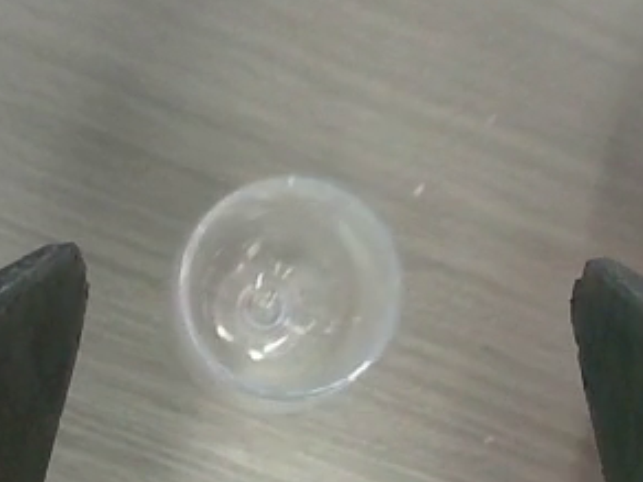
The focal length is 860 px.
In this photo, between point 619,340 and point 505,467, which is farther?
point 505,467

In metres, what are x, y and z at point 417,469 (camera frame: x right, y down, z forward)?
(0.044, 0.103, 0.401)

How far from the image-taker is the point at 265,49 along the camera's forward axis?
0.419 m

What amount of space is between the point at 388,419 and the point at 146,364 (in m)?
0.112

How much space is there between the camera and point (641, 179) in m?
0.438

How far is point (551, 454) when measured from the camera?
0.411 m

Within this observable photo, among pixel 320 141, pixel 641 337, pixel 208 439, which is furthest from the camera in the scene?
pixel 320 141

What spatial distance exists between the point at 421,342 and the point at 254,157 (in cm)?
11.8

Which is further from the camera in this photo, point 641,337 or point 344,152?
point 344,152

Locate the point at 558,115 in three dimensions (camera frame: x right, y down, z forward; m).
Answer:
(0.121, -0.064, 0.437)

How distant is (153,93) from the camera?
1.340 feet

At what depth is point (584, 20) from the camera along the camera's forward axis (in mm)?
447

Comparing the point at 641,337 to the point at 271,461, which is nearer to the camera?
the point at 641,337

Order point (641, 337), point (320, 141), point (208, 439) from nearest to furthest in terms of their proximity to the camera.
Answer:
point (641, 337) < point (208, 439) < point (320, 141)

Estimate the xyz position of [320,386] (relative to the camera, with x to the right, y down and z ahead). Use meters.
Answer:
(0.000, 0.037, 0.223)

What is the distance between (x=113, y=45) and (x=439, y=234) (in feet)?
0.594

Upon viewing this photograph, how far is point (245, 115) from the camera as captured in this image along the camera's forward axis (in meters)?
0.413

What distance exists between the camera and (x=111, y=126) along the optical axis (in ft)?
1.323

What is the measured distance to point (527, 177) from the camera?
16.90 inches

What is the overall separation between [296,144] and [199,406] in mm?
129

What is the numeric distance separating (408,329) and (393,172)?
75 mm

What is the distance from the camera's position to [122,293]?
1.290 feet

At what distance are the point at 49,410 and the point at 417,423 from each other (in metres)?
0.288
